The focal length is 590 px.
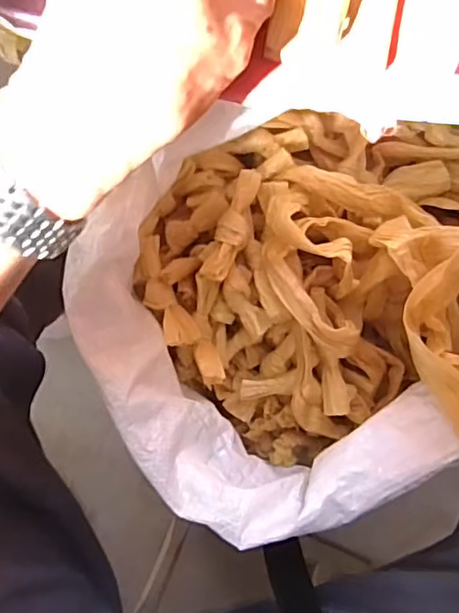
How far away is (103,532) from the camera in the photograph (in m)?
0.773

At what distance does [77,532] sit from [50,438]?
0.373 meters

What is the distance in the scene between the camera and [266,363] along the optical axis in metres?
0.434

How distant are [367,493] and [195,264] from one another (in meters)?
0.181

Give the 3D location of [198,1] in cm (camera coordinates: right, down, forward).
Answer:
(-1.0, -10.8, 20.7)

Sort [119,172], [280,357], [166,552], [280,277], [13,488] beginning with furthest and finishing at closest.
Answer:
1. [166,552]
2. [280,357]
3. [280,277]
4. [13,488]
5. [119,172]

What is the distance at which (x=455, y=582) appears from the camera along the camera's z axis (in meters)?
0.379

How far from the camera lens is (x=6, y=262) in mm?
209

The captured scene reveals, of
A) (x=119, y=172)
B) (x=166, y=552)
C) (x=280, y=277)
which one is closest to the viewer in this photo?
(x=119, y=172)

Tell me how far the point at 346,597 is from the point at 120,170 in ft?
1.148

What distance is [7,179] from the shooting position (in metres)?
0.199

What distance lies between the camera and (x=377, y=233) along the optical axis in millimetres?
405

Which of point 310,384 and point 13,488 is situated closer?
point 13,488

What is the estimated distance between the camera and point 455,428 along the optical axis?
350 millimetres

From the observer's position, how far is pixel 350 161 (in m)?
0.443

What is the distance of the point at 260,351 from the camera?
439 millimetres

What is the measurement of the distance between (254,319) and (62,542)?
19.1 cm

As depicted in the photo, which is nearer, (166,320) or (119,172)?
(119,172)

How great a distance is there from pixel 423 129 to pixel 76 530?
0.385 m

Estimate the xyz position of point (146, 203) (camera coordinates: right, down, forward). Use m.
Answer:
(-0.047, -0.061, 0.352)

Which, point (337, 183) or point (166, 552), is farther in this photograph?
point (166, 552)

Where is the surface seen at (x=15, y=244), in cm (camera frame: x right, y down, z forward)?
(-7.1, -2.1, 20.7)

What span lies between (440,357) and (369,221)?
123 mm
